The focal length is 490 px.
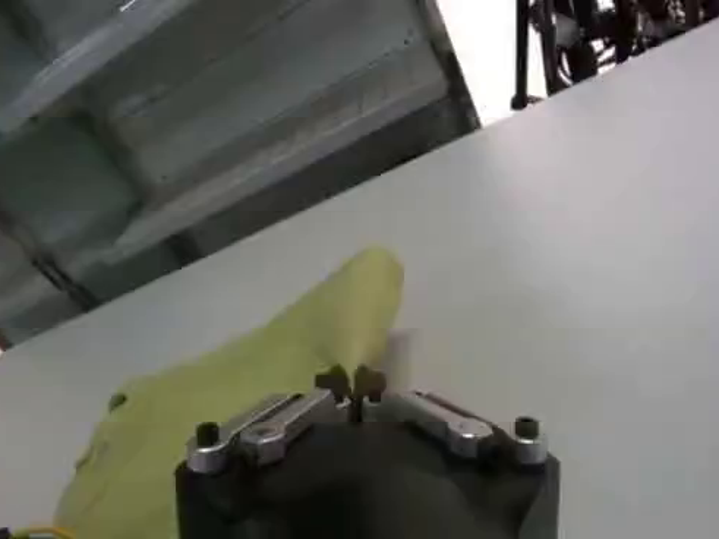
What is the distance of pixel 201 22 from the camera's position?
120.4cm

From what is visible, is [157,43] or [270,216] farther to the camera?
[270,216]

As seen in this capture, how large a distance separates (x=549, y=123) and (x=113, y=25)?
839 millimetres

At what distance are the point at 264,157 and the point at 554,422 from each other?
996mm

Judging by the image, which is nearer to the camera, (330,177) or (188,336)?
(188,336)

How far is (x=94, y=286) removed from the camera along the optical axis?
1144 millimetres

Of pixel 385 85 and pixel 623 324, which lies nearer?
pixel 623 324

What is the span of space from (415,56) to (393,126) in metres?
0.205

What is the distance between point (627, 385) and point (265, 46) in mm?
1238

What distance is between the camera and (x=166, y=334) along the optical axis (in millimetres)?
473

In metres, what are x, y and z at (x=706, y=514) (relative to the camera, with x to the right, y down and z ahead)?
(0.115, 0.082, 0.163)

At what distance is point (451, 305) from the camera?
0.307 meters

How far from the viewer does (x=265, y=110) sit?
1.313 meters

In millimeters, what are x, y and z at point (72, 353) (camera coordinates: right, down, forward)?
(-345, 101, 564)

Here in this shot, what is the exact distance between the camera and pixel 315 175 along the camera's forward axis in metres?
1.357

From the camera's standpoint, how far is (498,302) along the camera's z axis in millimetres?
291

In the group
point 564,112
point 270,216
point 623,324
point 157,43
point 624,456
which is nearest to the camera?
point 624,456

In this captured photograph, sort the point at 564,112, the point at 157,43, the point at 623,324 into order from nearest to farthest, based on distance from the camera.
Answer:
the point at 623,324, the point at 564,112, the point at 157,43

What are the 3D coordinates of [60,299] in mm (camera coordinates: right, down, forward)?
(-1061, 106, 1666)

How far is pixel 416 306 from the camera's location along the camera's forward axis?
323 mm

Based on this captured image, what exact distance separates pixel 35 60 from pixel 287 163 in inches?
31.61

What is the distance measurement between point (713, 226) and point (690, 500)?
5.99 inches

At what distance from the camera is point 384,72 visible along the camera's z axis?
1135 mm
